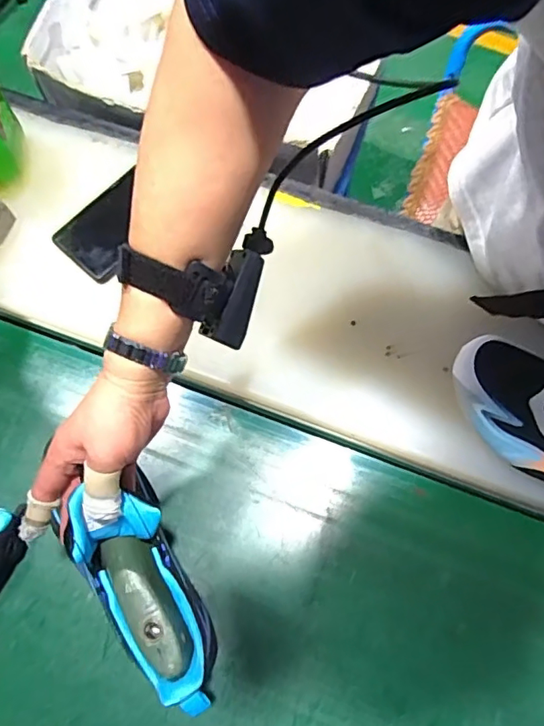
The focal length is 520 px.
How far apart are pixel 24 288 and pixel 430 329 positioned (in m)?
0.426

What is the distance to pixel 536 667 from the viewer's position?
435mm

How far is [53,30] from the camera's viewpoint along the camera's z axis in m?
0.735

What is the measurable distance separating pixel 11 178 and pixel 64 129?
9.0 cm

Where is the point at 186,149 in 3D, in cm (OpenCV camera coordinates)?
(-4.6, -11.1, 31.8)

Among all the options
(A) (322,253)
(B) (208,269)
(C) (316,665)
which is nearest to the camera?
(B) (208,269)

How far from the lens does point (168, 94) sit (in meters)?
0.321

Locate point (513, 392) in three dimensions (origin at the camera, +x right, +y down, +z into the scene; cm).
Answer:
(20.8, 3.2, 44.7)

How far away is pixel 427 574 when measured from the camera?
47.3 centimetres

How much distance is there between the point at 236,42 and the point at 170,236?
0.330ft

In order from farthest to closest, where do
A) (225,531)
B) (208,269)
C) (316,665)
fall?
(225,531) > (316,665) > (208,269)

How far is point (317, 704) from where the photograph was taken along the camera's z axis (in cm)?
42.6

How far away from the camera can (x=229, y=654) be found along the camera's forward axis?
443 millimetres

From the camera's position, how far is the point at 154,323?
353 millimetres

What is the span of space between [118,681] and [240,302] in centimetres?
36.0

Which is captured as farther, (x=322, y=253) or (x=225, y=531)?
(x=322, y=253)

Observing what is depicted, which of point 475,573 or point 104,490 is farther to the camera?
point 475,573

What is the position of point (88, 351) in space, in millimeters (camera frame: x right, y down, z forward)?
(-198, -2, 579)

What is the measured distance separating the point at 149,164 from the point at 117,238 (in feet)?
0.859

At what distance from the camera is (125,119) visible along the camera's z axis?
0.656m

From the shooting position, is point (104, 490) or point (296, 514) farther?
point (296, 514)

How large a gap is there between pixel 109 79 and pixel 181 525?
0.548 meters

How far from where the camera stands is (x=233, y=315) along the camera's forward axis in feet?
1.330
